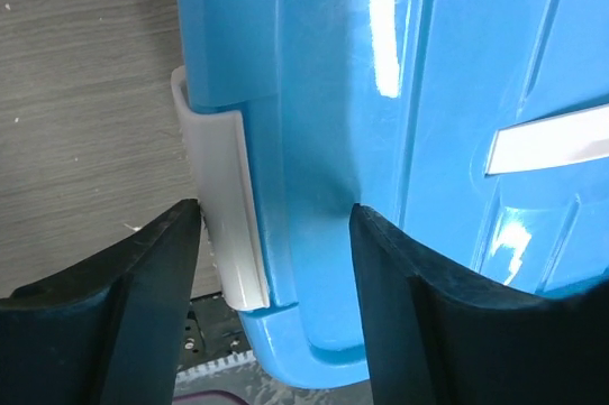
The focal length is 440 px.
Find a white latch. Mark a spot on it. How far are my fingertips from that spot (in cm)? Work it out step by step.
Where the fingertips would meet: pixel (273, 210), depth: about 14.9 cm
White latch: pixel (224, 215), depth: about 13.4 cm
Ahead = object depth - fingertip depth = 13.4 - 14.9 = -1.5 cm
Right of the fingertips: about -1.5 cm
Down from the fingertips: about 0.0 cm
Distance = sqrt(ahead^2 + right^2 + down^2) = sqrt((-1.5)^2 + (-1.5)^2 + 0.0^2) = 2.1 cm
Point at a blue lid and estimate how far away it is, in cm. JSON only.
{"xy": [392, 57], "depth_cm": 12.3}
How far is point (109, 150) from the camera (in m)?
0.315
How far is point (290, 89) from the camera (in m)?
0.117
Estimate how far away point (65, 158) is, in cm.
31.0
